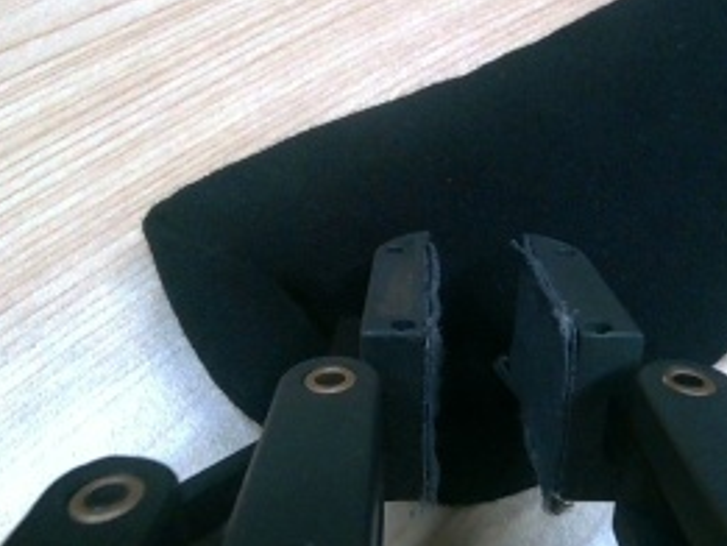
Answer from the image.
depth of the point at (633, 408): 6.8 cm
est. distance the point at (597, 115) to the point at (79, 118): 11.3 cm
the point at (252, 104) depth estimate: 13.7 cm
